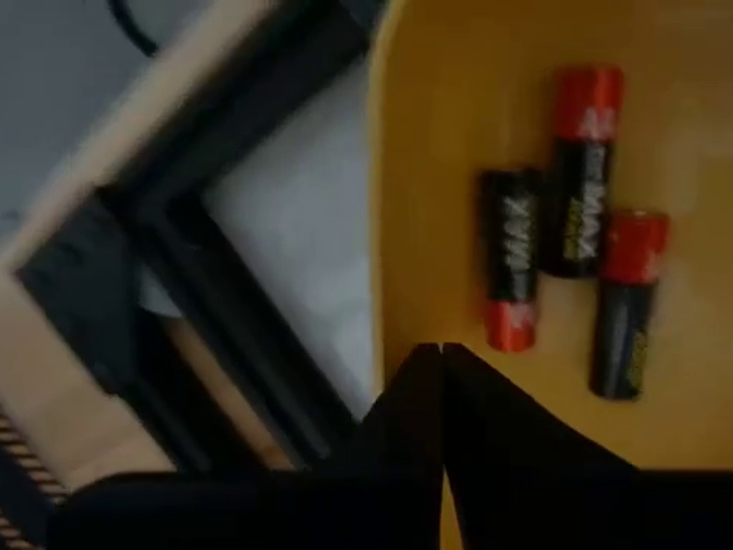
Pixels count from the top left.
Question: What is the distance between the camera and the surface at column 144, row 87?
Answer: 0.165 m

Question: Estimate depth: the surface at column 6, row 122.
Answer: 0.198 m

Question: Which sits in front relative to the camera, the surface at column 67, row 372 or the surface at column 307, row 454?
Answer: The surface at column 307, row 454

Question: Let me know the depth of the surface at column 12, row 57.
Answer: 0.186 m

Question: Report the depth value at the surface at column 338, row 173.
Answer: 0.150 m

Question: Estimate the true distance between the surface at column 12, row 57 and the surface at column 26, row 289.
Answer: 0.085 m

